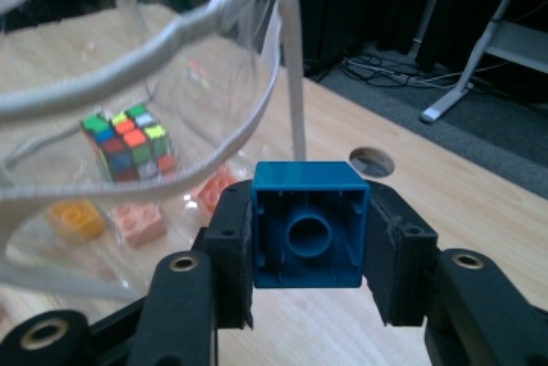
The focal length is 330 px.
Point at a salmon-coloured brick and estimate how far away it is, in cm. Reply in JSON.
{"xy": [136, 217], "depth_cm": 27.8}
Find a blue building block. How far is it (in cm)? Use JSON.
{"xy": [297, 234], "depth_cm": 9.6}
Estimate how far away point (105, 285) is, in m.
0.24
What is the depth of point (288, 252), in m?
0.09
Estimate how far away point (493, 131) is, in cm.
154.3
